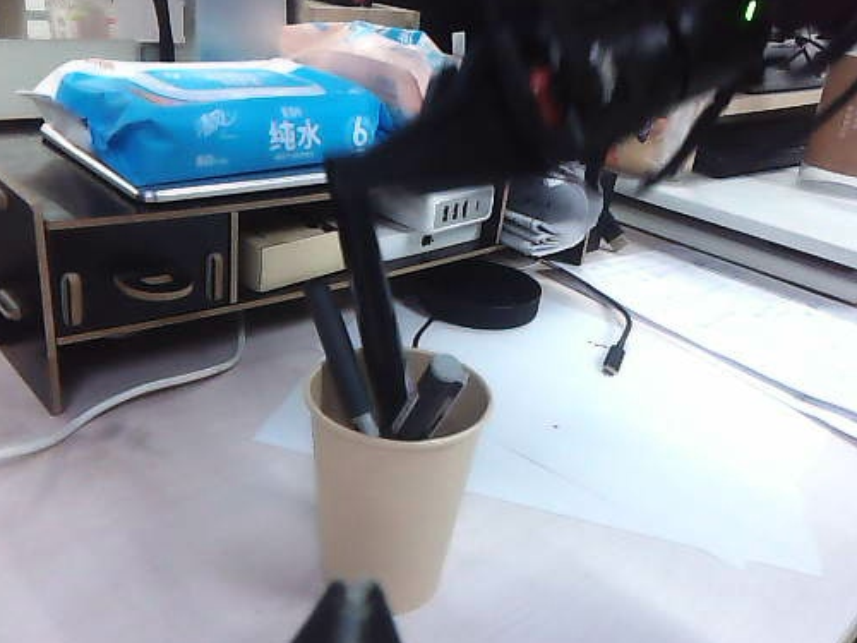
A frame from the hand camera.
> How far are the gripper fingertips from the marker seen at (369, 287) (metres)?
0.216
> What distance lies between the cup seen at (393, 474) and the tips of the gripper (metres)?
0.198
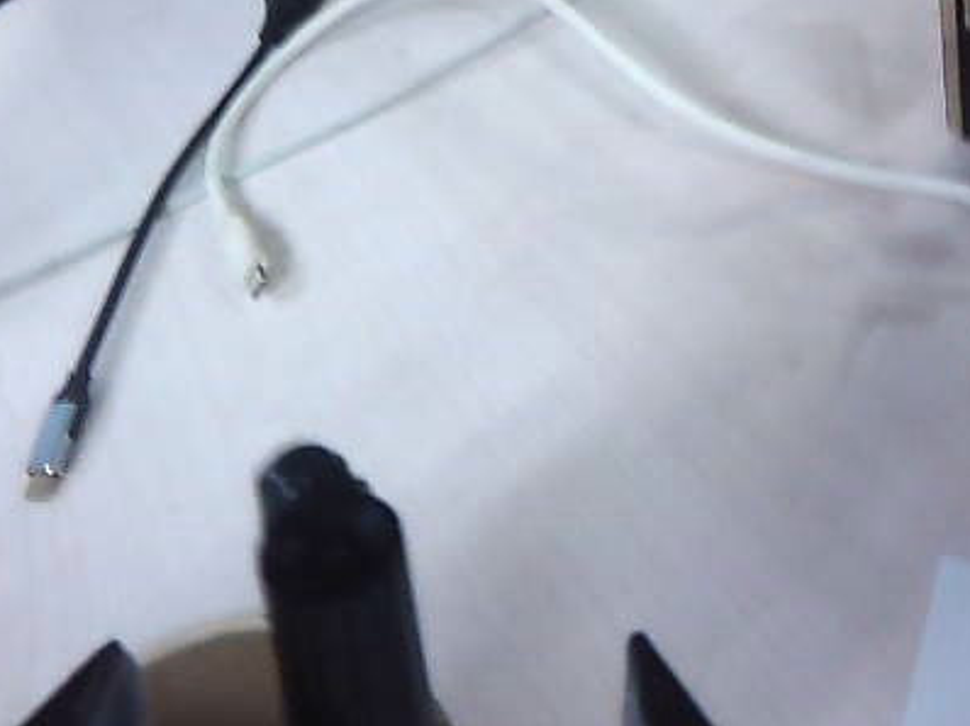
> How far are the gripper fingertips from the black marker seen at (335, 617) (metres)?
0.014
